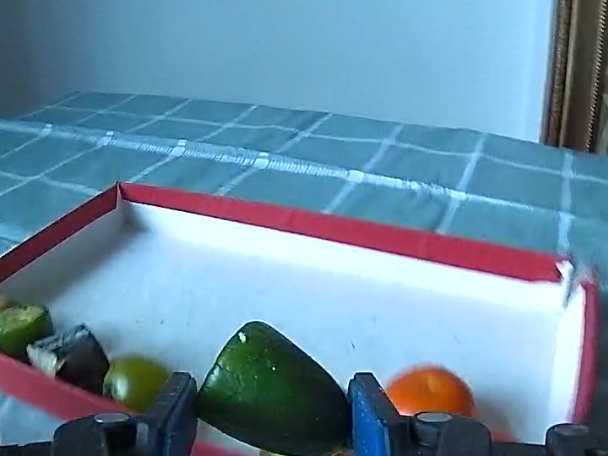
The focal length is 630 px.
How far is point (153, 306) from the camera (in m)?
0.362
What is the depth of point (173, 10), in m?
0.901
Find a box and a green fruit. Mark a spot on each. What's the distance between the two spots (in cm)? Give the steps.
Box: at (162, 270), depth ≈ 39.8 cm
Green fruit: at (266, 392), depth ≈ 12.7 cm
Gap in the image plane ≈ 6.9 cm
Depth gap = 39.8 - 12.7 = 27.1 cm
Straight-line distance = √(gap in the image plane² + depth gap²) = √(6.9² + 27.1²) = 28.0 cm
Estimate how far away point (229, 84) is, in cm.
93.7
